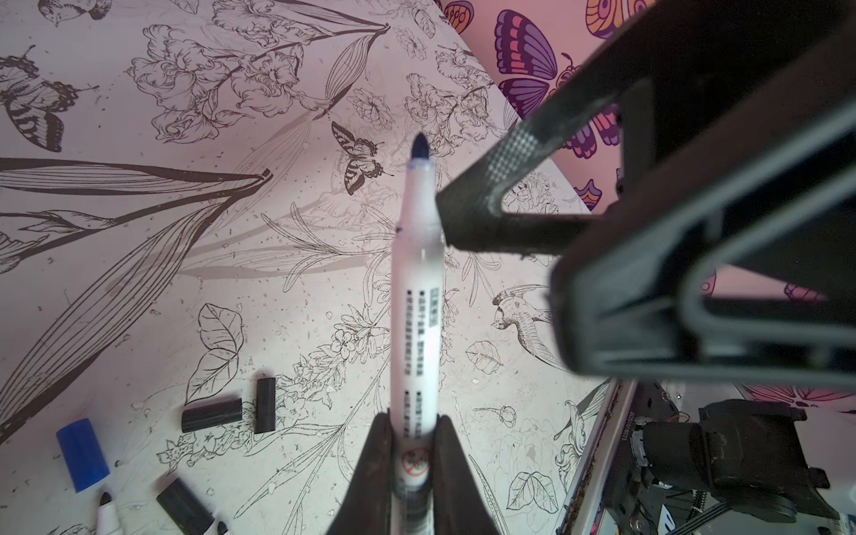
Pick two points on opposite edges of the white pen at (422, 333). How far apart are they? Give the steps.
True size ~ 1.3 cm
Opposite edges: (391, 333), (440, 334)
Size in the image = sqrt((440 - 391)**2 + (334 - 333)**2) = 49 px
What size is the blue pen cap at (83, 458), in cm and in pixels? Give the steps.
True size ~ 3.5 cm
Opposite edges: (70, 424), (93, 483)
Size in the image = sqrt((93 - 70)**2 + (483 - 424)**2) = 63 px
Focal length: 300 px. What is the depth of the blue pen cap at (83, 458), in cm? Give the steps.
Depth = focal length * true size / size in the image = 300 * 3.5 / 63 = 16.7 cm
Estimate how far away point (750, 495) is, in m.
0.269
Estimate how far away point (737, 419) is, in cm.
29.3
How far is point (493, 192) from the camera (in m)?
0.076
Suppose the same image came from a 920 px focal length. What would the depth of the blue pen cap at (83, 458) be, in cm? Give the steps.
Depth = focal length * true size / size in the image = 920 * 3.5 / 63 = 51.1 cm
